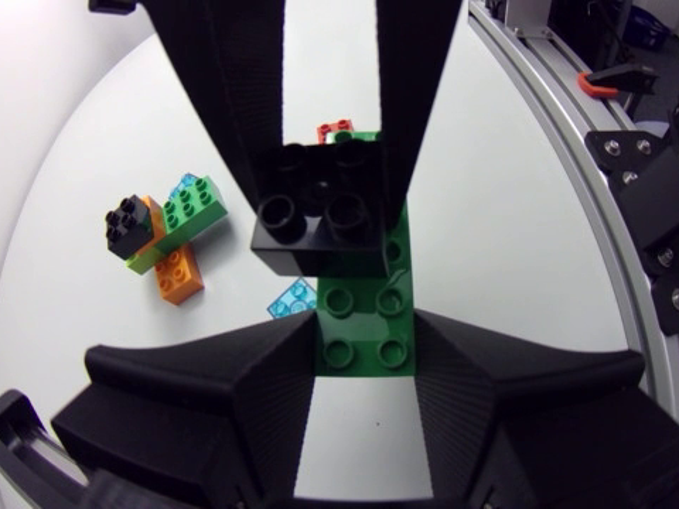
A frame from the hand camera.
1. Give me the range from the camera to the light blue brick at pixel (294, 300). Answer in millimeters. No need to be exact. Number only.
195
2. From the camera's point of view, how much farther is point (412, 396) than point (398, 290)? Answer in millimeters. No need to be exact. Number only.
74
3. how much further is point (321, 57) than point (320, 132) from the cam
Answer in millimeters. No need to be exact. Number only.
75
